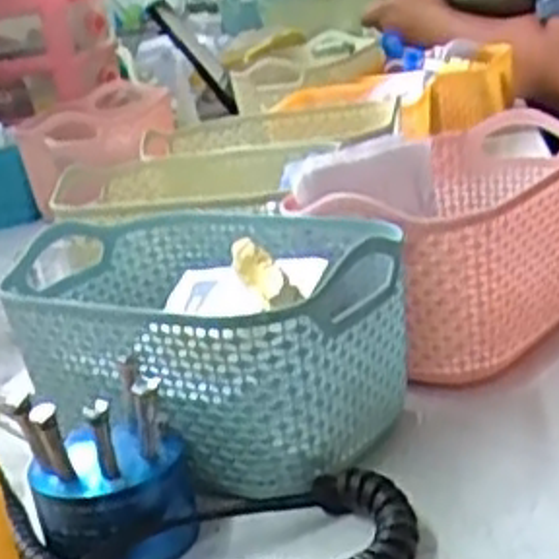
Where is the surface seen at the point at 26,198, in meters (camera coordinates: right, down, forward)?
(-0.223, -0.071, 0.954)

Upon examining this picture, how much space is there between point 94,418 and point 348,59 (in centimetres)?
84.6

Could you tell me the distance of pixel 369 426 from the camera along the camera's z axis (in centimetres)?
44.1

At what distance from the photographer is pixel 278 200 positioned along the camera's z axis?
550 mm

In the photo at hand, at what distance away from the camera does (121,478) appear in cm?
38.6

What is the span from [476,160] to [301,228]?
184mm

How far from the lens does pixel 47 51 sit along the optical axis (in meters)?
1.085

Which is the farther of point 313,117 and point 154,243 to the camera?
point 313,117

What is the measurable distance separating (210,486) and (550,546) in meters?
0.134

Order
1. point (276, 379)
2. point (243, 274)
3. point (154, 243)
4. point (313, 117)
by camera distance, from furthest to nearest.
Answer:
point (313, 117)
point (154, 243)
point (243, 274)
point (276, 379)

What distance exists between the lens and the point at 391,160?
591mm

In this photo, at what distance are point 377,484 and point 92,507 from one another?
0.102 meters

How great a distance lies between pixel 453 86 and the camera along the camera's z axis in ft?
3.296

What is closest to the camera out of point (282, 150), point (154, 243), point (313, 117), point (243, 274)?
point (243, 274)

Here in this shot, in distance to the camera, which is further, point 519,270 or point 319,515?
point 519,270

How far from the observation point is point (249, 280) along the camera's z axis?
48.5 centimetres

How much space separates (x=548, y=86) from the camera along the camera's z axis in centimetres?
120.7

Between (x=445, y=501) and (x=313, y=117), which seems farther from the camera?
(x=313, y=117)

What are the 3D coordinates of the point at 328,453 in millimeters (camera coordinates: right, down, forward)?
(19, 67, 423)

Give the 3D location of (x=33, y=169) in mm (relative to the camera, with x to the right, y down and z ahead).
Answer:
(-212, -95, 937)

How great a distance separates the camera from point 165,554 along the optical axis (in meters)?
0.395

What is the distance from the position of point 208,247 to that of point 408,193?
13.1 cm

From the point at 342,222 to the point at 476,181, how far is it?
0.582ft
